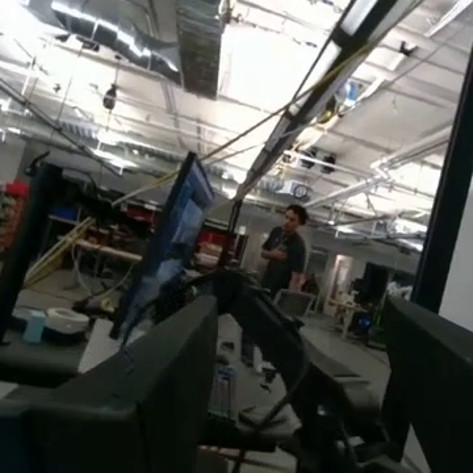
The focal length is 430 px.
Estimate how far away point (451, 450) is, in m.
0.075
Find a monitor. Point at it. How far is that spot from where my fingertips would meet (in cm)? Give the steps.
Where the fingertips would meet: at (303, 314), depth ≈ 11.0 cm
Monitor: at (157, 270), depth ≈ 95.6 cm
Forward = object depth - fingertip depth = 95.6 - 11.0 = 84.6 cm
Right of the fingertips ≈ -25.0 cm
Down from the fingertips ≈ 4.7 cm
Distance = √(forward² + right² + down²) = √(84.6² + (-25.0)² + 4.7²) = 88.3 cm
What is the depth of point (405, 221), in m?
5.383
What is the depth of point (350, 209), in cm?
540.4
